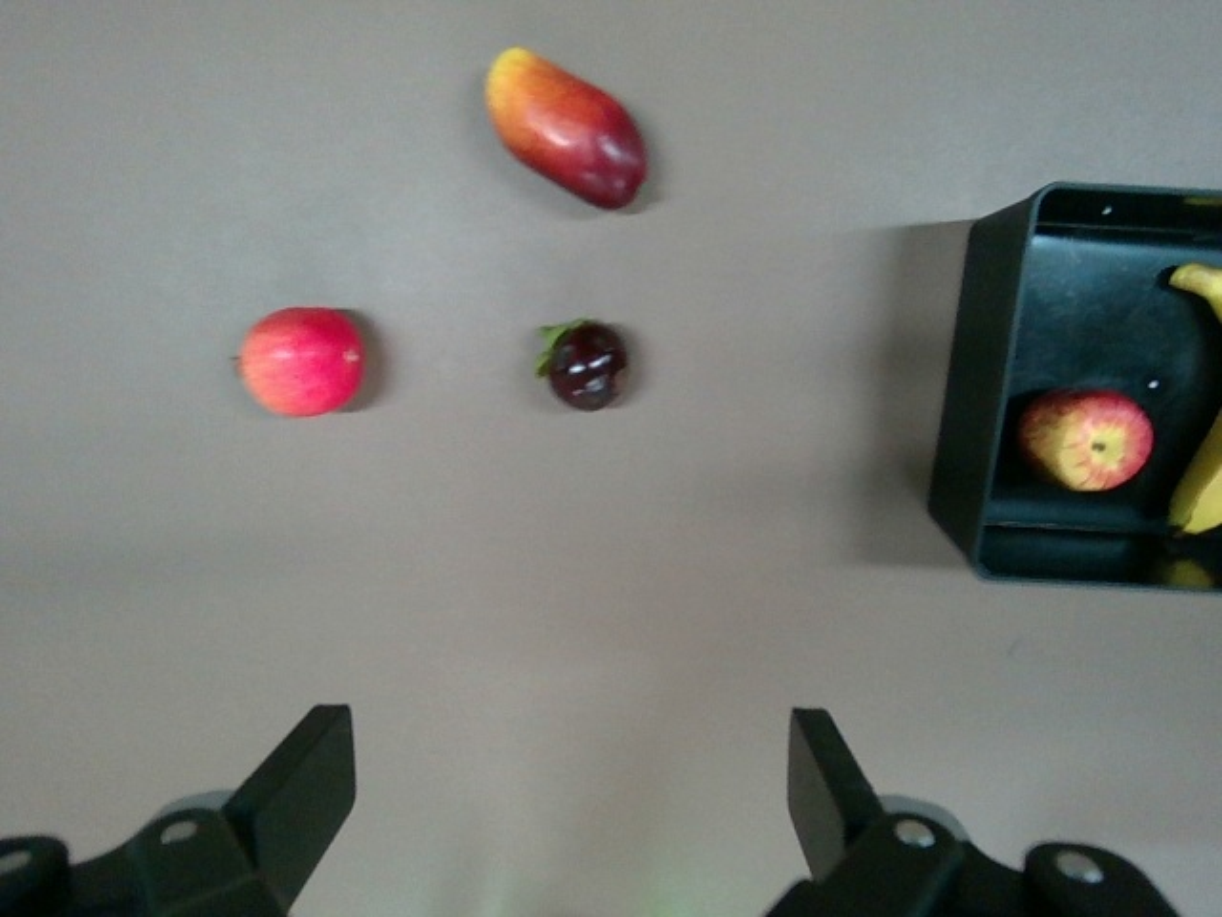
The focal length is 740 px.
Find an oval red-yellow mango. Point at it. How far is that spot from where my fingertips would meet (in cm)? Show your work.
Where the fingertips would meet: at (570, 746), depth: about 16.4 cm
Oval red-yellow mango: at (568, 127), depth: about 45.9 cm
Forward = object depth - fingertip depth = 45.9 - 16.4 = 29.5 cm
Right of the fingertips: about -2.0 cm
Down from the fingertips: about -27.4 cm
Straight-line distance = sqrt(forward^2 + right^2 + down^2) = sqrt(29.5^2 + (-2.0)^2 + (-27.4)^2) = 40.3 cm
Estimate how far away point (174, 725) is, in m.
0.63
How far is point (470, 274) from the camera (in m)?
0.53
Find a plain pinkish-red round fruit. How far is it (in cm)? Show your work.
Location: (300, 360)
Edges: (237, 362), (365, 362)
Size in the image = 365 - 237 = 128 px
Physical size: about 8.2 cm
Distance = focal length * physical size / size in the image = 740 * 8.2 / 128 = 47.4 cm
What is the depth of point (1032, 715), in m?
0.61
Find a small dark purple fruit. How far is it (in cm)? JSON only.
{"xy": [585, 363], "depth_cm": 49.5}
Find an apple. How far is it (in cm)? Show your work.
Location: (1085, 440)
Edges: (1084, 393), (1088, 492)
Size in the image = sqrt((1088 - 1084)^2 + (492 - 393)^2) = 99 px
Physical size: about 6.7 cm
Distance = focal length * physical size / size in the image = 740 * 6.7 / 99 = 50.1 cm
